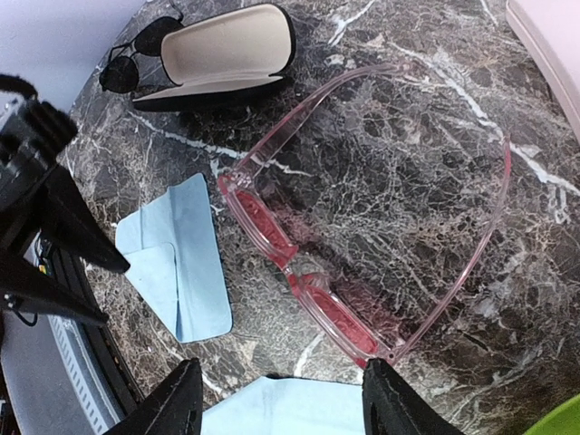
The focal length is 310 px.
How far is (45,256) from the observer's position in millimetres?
378

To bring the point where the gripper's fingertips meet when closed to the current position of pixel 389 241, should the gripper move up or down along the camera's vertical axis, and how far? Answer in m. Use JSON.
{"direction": "up", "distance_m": 0.038}

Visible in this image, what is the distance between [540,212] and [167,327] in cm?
27.8

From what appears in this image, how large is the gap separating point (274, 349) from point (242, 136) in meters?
0.163

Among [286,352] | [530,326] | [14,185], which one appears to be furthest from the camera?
[286,352]

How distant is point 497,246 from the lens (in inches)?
5.59

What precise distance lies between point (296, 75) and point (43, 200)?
20.5 centimetres

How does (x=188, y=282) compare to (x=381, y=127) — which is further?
(x=188, y=282)

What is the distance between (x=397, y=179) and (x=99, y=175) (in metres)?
0.352

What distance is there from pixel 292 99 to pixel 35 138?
18.7 centimetres

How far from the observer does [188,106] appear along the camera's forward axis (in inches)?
8.64

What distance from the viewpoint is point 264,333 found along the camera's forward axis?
0.643 feet

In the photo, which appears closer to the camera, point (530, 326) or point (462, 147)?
point (530, 326)

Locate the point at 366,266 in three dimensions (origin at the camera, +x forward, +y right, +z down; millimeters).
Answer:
(176, 50, 28)

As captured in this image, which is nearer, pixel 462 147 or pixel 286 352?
pixel 462 147

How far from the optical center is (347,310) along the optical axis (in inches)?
6.87

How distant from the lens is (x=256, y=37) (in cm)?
22.5

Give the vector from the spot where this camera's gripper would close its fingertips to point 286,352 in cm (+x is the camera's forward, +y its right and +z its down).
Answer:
(9.2, 0.3, 3.4)

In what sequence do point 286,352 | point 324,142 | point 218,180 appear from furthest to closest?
point 218,180 → point 324,142 → point 286,352

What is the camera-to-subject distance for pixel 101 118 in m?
0.394

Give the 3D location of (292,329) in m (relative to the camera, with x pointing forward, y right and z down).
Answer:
(0.188, 0.007, 0.070)

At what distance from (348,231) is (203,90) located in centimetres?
15.2

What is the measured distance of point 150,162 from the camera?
0.977 ft

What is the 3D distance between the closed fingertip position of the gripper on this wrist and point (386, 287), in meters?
0.095

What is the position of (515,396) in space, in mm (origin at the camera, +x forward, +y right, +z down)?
(116, 126, 97)

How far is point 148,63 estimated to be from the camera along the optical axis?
14.38 inches

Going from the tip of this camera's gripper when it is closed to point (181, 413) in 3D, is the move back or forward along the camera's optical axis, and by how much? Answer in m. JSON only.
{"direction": "back", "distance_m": 0.019}
